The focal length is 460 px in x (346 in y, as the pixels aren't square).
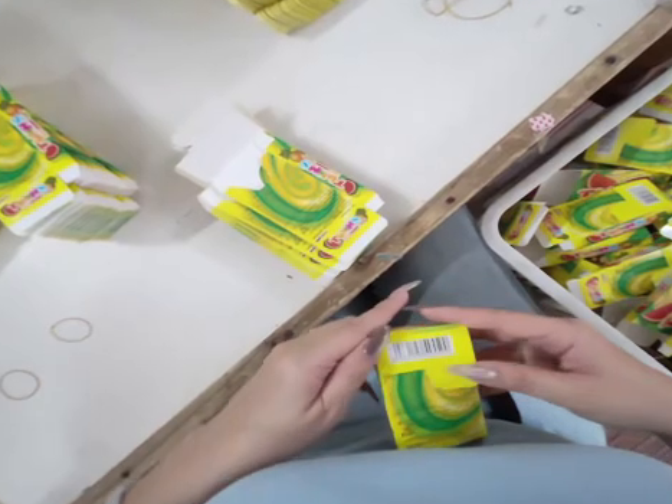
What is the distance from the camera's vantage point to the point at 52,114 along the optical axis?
1.268 ft

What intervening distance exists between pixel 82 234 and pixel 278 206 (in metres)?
0.149

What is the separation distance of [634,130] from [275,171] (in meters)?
0.353

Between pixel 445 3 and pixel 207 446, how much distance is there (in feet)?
1.488

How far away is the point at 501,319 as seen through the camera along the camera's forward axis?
250 mm

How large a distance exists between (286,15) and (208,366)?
37.3cm

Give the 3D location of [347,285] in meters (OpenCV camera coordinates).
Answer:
(0.009, 0.034, 0.348)

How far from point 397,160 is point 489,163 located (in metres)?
0.074

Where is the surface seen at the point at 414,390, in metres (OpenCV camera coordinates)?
(0.044, 0.103, 0.257)

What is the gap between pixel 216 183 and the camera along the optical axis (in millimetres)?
357

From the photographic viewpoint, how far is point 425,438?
10.12 inches

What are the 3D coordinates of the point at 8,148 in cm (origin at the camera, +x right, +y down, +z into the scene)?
(-22.5, -9.4, 31.7)

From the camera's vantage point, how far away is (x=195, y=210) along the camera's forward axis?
1.272 feet

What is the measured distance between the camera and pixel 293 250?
354mm

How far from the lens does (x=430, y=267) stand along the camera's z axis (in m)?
0.398

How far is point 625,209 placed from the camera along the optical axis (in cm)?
43.6

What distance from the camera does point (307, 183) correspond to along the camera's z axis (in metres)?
0.352
